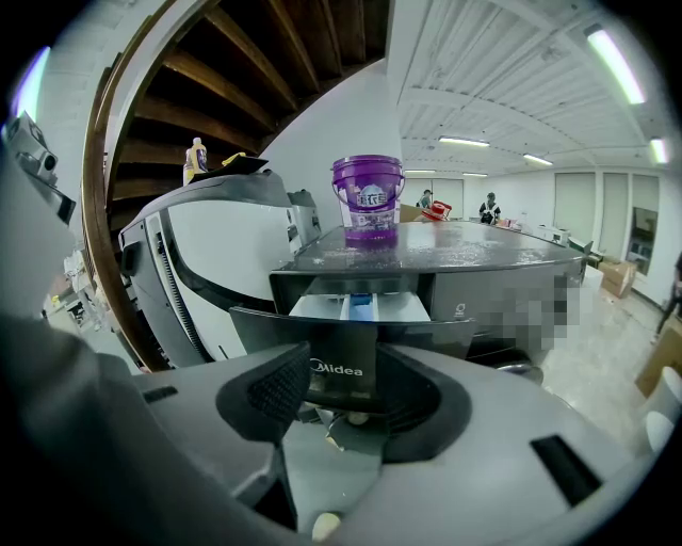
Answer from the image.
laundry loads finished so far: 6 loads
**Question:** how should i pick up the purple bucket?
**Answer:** lift it by its handle, keeping it upright

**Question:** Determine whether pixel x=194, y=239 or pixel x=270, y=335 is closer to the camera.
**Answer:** pixel x=270, y=335

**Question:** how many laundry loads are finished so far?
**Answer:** 6 loads

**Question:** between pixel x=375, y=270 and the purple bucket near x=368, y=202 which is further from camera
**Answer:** purple bucket near x=368, y=202

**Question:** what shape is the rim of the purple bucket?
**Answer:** round

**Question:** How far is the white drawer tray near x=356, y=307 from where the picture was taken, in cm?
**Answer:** 19.7

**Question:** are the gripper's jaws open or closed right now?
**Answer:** partly open

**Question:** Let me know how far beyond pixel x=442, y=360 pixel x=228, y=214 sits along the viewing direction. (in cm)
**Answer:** 27.5

